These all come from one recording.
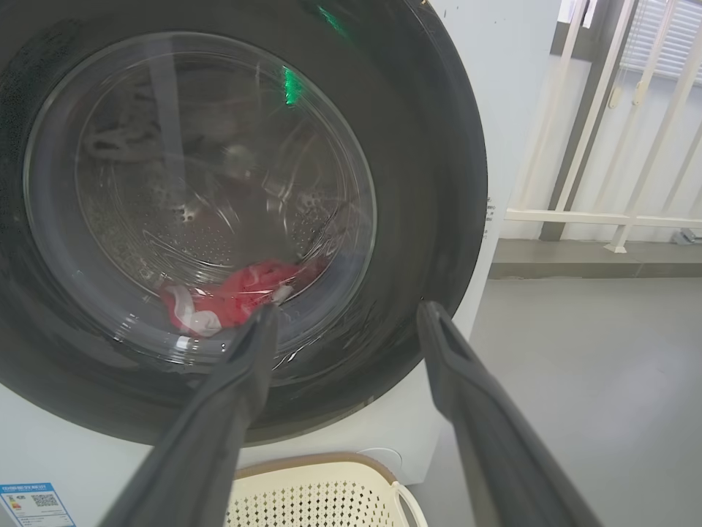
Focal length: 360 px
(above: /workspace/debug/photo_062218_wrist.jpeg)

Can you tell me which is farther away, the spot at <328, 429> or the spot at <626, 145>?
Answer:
spot at <626, 145>
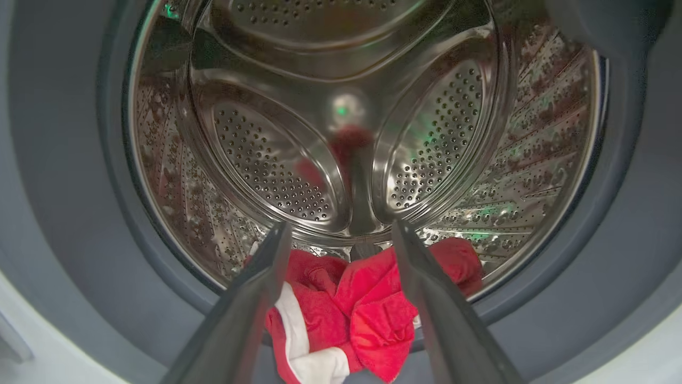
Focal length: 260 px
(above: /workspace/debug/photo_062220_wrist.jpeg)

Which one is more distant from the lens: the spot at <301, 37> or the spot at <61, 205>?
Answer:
spot at <301, 37>
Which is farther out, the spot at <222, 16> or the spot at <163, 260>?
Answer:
spot at <222, 16>
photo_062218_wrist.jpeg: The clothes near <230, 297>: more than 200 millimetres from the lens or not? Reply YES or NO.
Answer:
YES
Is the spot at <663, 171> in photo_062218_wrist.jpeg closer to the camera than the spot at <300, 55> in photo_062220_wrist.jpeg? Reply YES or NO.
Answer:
NO
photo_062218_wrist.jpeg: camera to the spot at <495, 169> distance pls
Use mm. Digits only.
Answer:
346
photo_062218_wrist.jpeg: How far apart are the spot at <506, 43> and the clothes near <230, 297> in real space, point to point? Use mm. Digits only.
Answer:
383
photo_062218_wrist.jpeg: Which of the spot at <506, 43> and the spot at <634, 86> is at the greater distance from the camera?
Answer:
spot at <634, 86>
